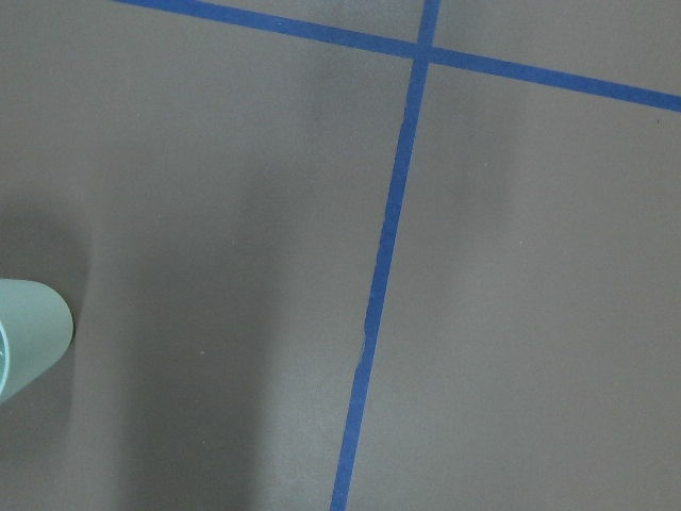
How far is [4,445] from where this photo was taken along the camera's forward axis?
31.4 centimetres

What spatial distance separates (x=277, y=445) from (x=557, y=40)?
12.64 inches

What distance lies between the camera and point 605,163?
0.323 metres

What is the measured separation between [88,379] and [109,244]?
0.288 ft

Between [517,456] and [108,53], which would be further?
[517,456]

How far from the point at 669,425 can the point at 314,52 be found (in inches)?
13.53

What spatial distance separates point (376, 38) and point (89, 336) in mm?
264

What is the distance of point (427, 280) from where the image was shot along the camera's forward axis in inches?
12.65

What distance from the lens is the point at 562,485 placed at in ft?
1.083

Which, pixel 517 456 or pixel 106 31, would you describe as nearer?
pixel 106 31

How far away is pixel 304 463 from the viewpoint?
32.3 cm

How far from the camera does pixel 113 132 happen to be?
31.0 centimetres

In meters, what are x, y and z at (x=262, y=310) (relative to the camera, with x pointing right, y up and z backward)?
(-0.051, -0.037, -0.318)

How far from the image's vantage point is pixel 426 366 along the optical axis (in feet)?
1.062

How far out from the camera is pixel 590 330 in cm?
32.7

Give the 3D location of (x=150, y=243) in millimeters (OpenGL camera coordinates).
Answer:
(-121, 7, -313)

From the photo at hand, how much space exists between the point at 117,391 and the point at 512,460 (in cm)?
26.3

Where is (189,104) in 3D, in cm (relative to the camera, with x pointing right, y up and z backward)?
(-9.6, 9.4, -31.1)

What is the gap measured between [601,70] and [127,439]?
391 millimetres

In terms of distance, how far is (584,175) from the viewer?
0.323 m
